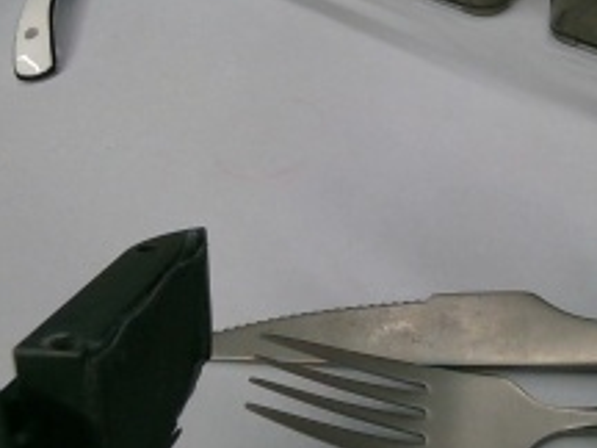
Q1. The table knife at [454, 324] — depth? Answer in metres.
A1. 0.145 m

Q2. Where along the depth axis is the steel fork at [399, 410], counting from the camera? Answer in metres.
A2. 0.137 m

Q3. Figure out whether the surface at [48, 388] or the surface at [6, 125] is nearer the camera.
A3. the surface at [48, 388]

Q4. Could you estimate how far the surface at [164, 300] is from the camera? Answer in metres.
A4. 0.079 m

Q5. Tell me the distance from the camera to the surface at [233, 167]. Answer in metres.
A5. 0.202 m

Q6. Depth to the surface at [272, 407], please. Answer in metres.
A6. 0.145 m

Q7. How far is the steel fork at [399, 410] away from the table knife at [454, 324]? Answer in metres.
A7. 0.025 m

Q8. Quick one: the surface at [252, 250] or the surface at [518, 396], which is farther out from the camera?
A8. the surface at [252, 250]

